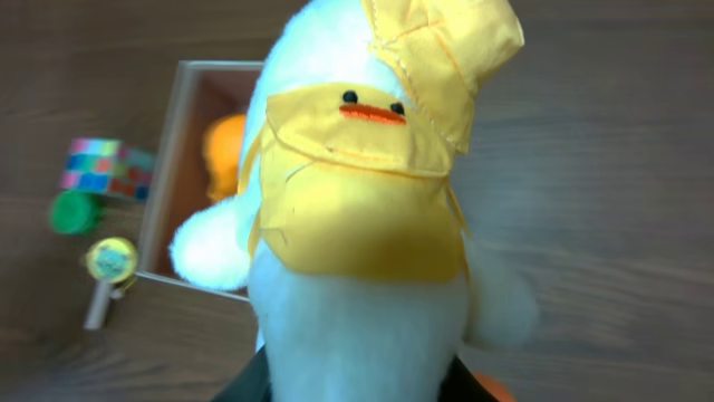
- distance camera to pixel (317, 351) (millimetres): 60
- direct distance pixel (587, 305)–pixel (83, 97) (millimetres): 621
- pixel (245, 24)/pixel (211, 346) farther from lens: pixel (245, 24)
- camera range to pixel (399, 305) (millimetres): 65
